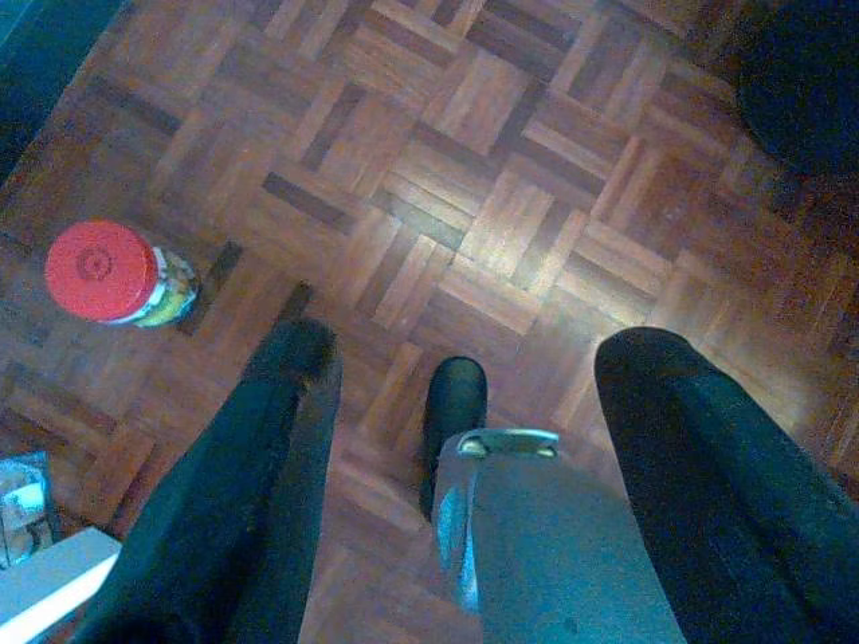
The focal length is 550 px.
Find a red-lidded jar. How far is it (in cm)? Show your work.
Pixel: (105, 275)
Edge pixels: (99, 320), (141, 236)
Size in pixels = sqrt((141 - 99)**2 + (320 - 236)**2) = 94 px
Real size ~ 9.2 cm
Distance from the camera = focal length * real size / size in pixels = 550 * 9.2 / 94 = 53.8 cm
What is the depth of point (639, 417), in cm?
8.7
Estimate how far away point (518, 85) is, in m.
0.704
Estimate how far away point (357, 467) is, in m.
0.656
